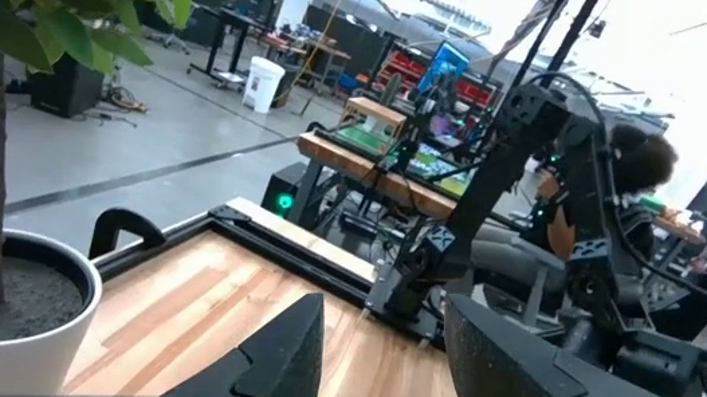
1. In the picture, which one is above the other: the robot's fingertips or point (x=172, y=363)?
the robot's fingertips
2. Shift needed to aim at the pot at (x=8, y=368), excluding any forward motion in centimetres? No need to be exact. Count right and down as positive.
-22, 11
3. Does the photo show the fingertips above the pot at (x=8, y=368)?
yes
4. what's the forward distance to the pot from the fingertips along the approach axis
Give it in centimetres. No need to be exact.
13
